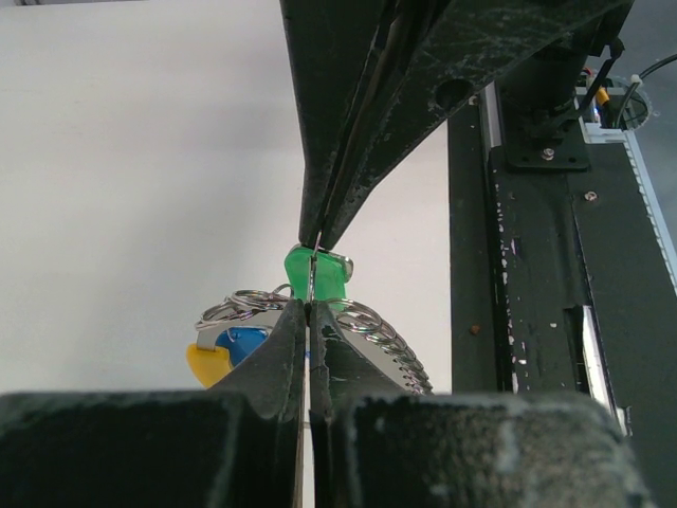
* **the surface at column 198, row 283 to the surface at column 556, row 363 straight line:** 0.281m
* **the surface at column 328, row 396 vs the surface at column 556, row 363 nearer camera:** The surface at column 328, row 396
* **the surface at column 621, row 404 z-depth:** 0.299m
* **closer one (the surface at column 516, row 49, the surface at column 450, row 304):** The surface at column 516, row 49
* **range the surface at column 395, row 247 to the surface at column 516, row 49:** 0.306m
* **the surface at column 395, row 247 range from camera:** 0.389m
* **distance camera to the surface at column 198, row 283:** 0.382m
* **Euclidean the surface at column 621, row 404–the surface at column 450, row 304:** 0.127m
